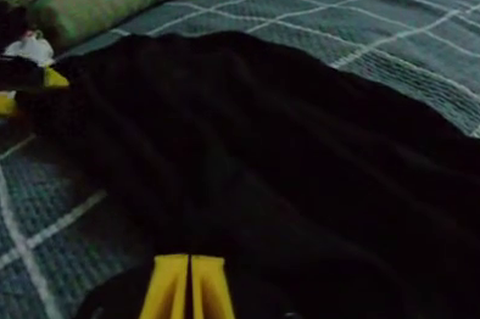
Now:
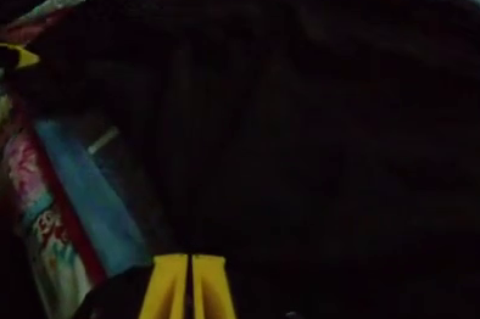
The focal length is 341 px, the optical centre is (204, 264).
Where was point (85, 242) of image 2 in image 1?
out of view
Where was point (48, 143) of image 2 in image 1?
out of view
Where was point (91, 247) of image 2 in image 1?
out of view
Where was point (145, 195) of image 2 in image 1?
out of view
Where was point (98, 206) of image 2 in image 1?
out of view
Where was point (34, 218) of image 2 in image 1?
out of view
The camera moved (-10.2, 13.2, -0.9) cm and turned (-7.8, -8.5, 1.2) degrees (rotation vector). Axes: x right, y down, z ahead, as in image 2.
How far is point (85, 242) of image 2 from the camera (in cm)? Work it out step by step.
In image 1: out of view, so can't triangulate
Depth by eye ~ 30.7 cm
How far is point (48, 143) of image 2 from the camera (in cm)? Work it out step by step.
In image 1: out of view, so can't triangulate
Depth by eye ~ 39.5 cm
